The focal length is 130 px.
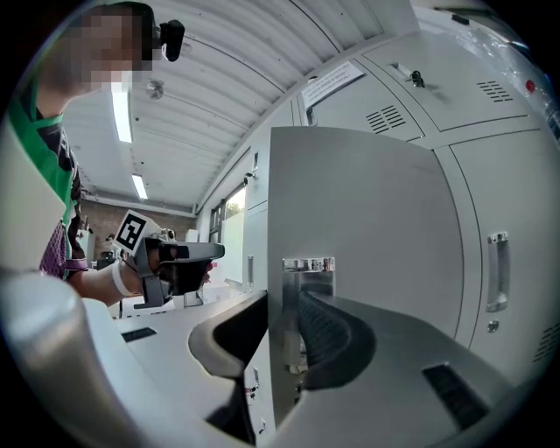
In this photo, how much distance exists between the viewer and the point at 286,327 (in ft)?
0.32

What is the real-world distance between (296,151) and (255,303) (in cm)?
13.6

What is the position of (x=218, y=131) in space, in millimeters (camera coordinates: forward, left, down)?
(1571, 939, -1386)

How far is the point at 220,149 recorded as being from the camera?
1.92 m

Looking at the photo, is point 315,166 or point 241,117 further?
point 241,117

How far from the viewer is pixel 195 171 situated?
2.38 meters

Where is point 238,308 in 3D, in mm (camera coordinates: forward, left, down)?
(73, 28, 51)

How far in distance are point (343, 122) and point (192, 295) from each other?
13.990 ft

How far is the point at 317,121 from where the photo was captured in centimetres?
31.1

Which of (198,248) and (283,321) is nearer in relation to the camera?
(283,321)

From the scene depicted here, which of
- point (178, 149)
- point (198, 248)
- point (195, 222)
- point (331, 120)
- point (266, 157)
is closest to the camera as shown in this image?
point (198, 248)

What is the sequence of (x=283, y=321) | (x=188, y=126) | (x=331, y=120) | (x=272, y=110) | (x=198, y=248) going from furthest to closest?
(x=188, y=126)
(x=272, y=110)
(x=331, y=120)
(x=198, y=248)
(x=283, y=321)

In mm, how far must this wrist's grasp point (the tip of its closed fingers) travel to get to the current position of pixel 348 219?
87

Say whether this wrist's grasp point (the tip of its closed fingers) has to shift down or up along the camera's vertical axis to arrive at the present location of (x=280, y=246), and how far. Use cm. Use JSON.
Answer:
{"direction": "up", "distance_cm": 3.7}

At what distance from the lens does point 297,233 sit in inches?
4.30

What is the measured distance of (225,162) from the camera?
2163 mm

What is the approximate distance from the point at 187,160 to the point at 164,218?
8.890 ft

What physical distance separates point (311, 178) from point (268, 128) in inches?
22.63

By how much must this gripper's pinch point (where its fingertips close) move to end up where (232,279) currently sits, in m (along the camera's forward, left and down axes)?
(2.233, 0.956, 0.955)

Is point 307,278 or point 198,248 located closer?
point 307,278

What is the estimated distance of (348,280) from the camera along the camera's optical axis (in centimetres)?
10.1

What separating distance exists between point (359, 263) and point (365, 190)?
0.07 m

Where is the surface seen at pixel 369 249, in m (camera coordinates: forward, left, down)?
(0.101, -0.075, 0.020)

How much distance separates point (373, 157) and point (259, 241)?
38.0 cm

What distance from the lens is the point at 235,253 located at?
2325 mm

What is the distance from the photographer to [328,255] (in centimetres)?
10.6

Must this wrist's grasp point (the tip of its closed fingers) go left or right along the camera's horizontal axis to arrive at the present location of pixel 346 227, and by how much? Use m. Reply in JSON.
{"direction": "right", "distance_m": 0.062}
